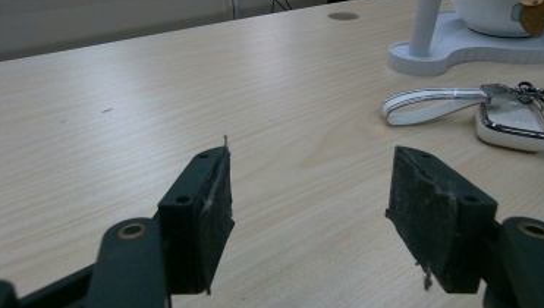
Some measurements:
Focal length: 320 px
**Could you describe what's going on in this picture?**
A robot's two dark gripper fingers reach in from the bottom of the view over a pale wood-grain tabletop. Some items sit toward the right side of the table, while most of the surface is bare.

**If you measured from the camera, would the spot at (390, 286) or the spot at (19, 238) be closer?**
The spot at (390, 286)

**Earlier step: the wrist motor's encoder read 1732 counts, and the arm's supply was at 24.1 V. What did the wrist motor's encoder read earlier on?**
The wrist motor's encoder read 1732 counts.

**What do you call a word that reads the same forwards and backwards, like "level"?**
A word like that is called a palindrome.

**How much further away from here is the spot at (97, 85) than the silver key fob at (513, 121)?**
10.8 centimeters

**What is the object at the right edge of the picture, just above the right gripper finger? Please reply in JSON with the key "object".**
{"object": "key fob with a strap"}

**What is the true 3D distance from the spot at (200, 9) to the silver key fob at (513, 121)?**
155.1 centimeters

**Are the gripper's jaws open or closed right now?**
The jaws are open, with nothing between them.

